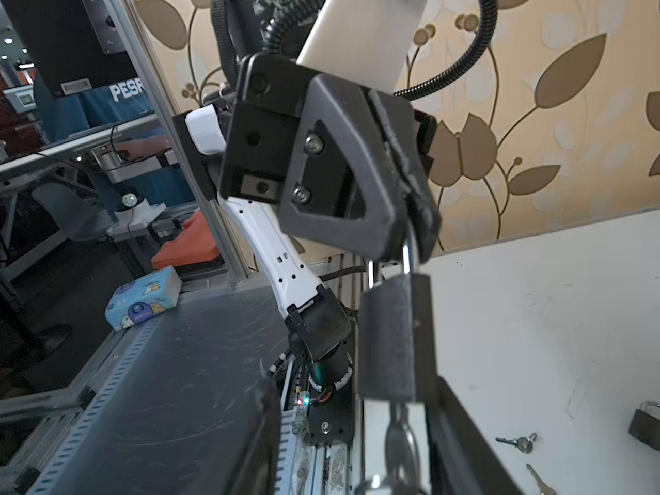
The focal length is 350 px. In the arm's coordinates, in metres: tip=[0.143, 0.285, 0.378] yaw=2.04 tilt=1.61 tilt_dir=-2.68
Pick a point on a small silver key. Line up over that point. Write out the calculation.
Small silver key: pixel (396, 430)
Going straight down, the gripper lands at: (352, 402)
Error right in the image ~ 0.011 m
Error up in the image ~ -0.009 m
Image right, in the arm's axes = (cos(yaw), sin(yaw)) = (cos(2.04), sin(2.04)) = (-0.452, 0.892)
Image up, in the arm's axes = (-sin(yaw), cos(yaw)) = (-0.892, -0.452)
Move = error right * image right + error up * image up = 0.011 * (-0.452, 0.892) + (-0.009) * (-0.892, -0.452) = (0.003, 0.014) m
New position = tip + move = (0.143, 0.285) + (0.003, 0.014) = (0.146, 0.299) m
Distance to move = sqrt(0.003**2 + 0.014**2) = 0.014 m
Lined up already (within 0.02 m)? 0.014 < 0.02, so yes
